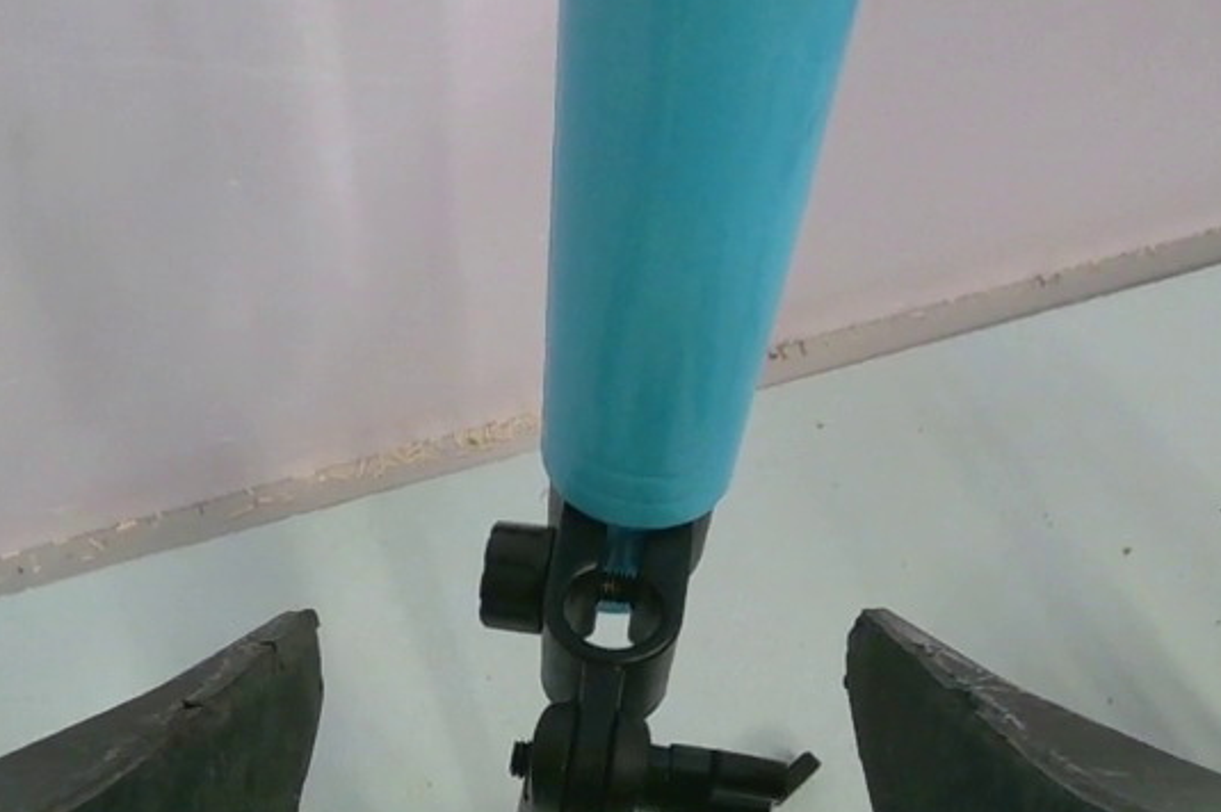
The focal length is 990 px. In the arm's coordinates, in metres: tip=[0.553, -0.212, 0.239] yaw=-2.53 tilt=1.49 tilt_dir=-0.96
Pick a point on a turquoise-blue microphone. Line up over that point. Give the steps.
Turquoise-blue microphone: pixel (694, 238)
Going straight down, the gripper lands at: (585, 637)
Error right in the picture: about 0.010 m
Error up in the picture: about 0.018 m
Picture right, in the arm's axes = (cos(yaw), sin(yaw)) = (cos(-2.53), sin(-2.53)) = (-0.819, -0.574)
Picture up, in the arm's axes = (-sin(yaw), cos(yaw)) = (0.574, -0.819)
Move = error right * picture right + error up * picture up = 0.010 * (-0.819, -0.574) + 0.018 * (0.574, -0.819) = (0.002, -0.020) m
Target = tip + move = (0.553, -0.212) + (0.002, -0.020) = (0.555, -0.232) m
Length of the move = sqrt(0.002^2 + (-0.020)^2) = 0.02010 m
Already lined up (within 0.02 m)? 0.02010 >= 0.02, so no
